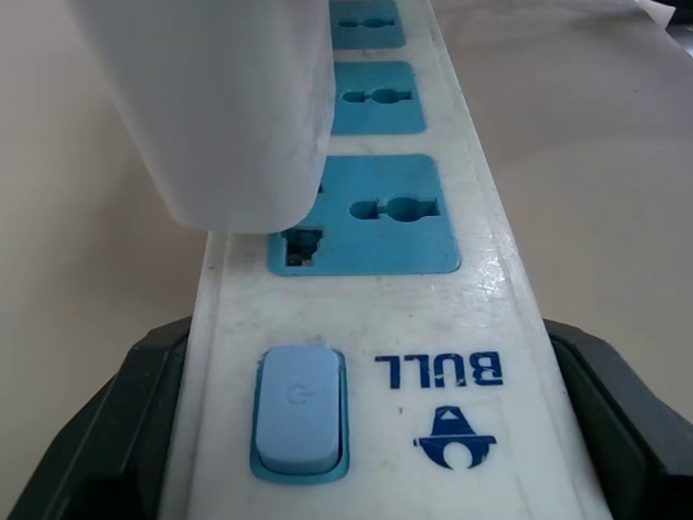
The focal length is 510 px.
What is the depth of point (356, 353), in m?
0.07
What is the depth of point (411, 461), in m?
0.06
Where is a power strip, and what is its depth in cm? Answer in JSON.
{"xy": [446, 350], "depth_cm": 7.2}
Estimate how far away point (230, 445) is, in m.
0.07
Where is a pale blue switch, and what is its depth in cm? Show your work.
Position in the image: (298, 429)
Edge pixels: (297, 346), (297, 474)
Apparent span = 474 - 346 = 128 px
True span ~ 1.7 cm
Distance from the camera = focal length * true span / apparent span = 510 * 1.7 / 128 = 6.8 cm
